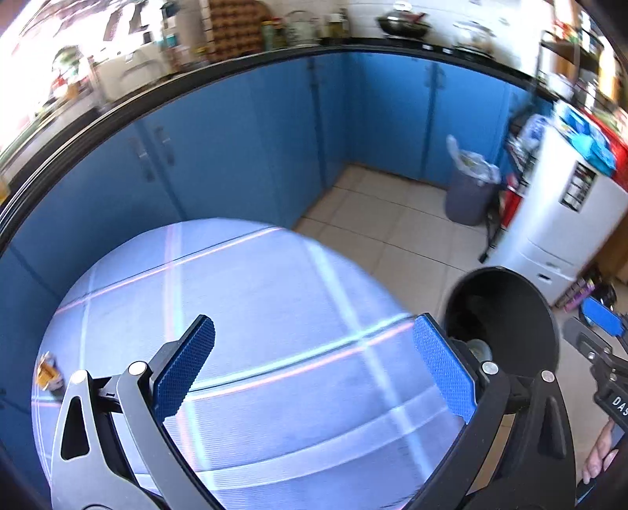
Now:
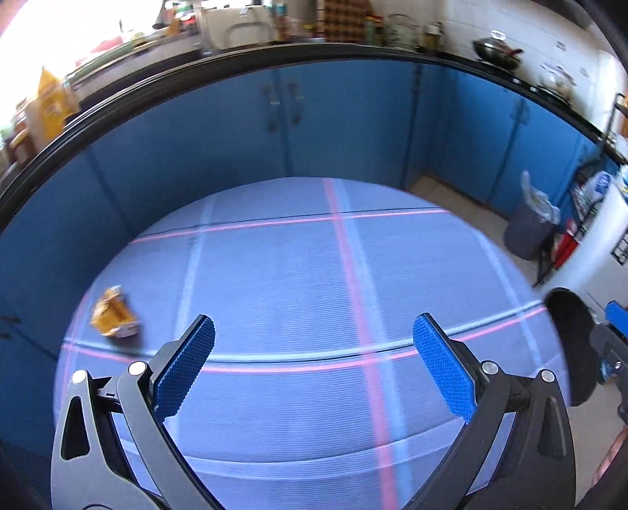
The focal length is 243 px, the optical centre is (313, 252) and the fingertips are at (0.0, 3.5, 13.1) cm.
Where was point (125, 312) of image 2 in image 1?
[53, 371]
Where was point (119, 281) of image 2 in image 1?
[51, 347]
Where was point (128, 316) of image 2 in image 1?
[55, 374]
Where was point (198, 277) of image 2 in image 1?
[86, 339]
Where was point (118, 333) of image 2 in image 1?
[50, 387]
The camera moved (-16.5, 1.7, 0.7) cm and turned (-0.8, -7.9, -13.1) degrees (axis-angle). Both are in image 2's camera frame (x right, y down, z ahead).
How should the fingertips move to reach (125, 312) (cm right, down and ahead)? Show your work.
Match in image 1: (53, 371)
Lens distortion: too large to triangulate
Depth ~ 18.3 cm
Right of the camera ~ -18.8 cm
Down from the camera ~ 6.1 cm
From the fingertips = (right, down, depth) - fingertips = (-18.8, 6.1, 18.3) - (0.0, 3.5, 13.1) = (-18.8, 2.6, 5.2) cm
Between the fingers? no
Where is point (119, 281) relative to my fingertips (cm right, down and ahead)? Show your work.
Match in image 1: (51, 347)
Lens distortion: too large to triangulate
Depth ~ 22.4 cm
Right of the camera ~ -23.6 cm
Down from the camera ~ 3.6 cm
From the fingertips = (right, down, depth) - fingertips = (-23.6, 3.6, 22.4) - (0.0, 3.5, 13.1) = (-23.6, 0.1, 9.3) cm
Between the fingers? no
